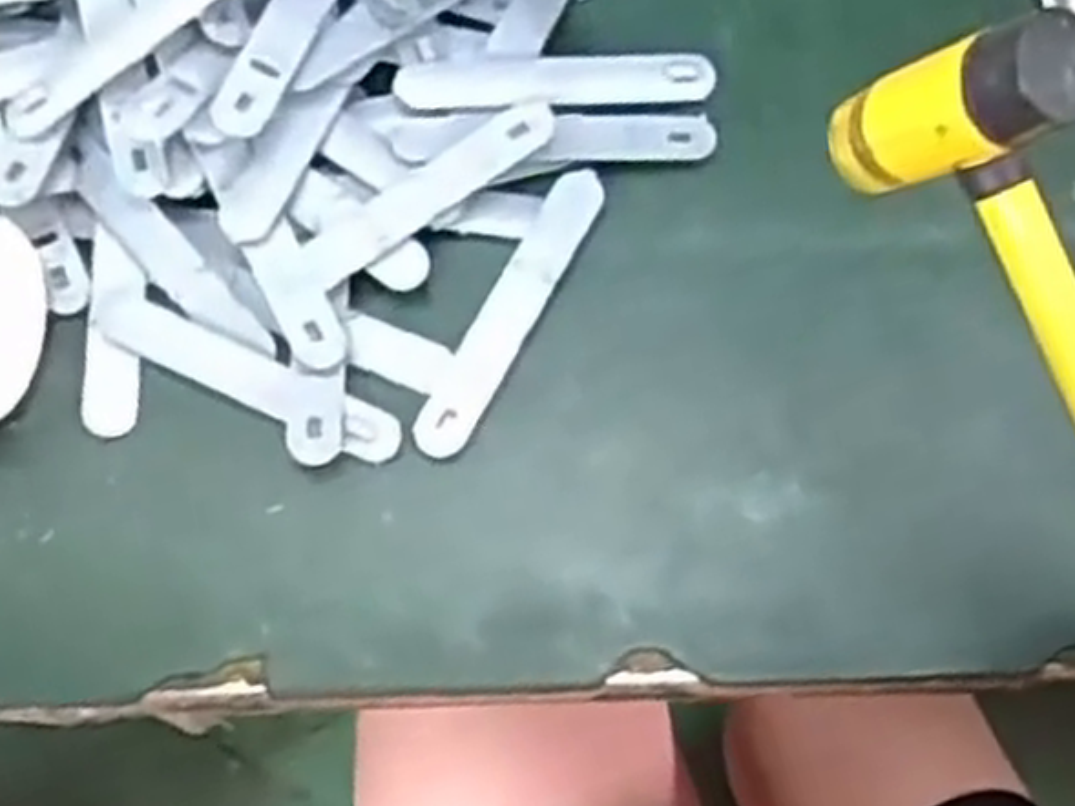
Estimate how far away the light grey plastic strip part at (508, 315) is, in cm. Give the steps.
Edge pixels: (592, 171), (425, 456)
True size ≈ 9.5 cm
Apparent size = √((592 - 425)² + (456 - 171)²) = 330 px
Focal length ≈ 1420 px
Depth = focal length · true size / apparent size = 1420 · 9.5 / 330 = 40.9 cm
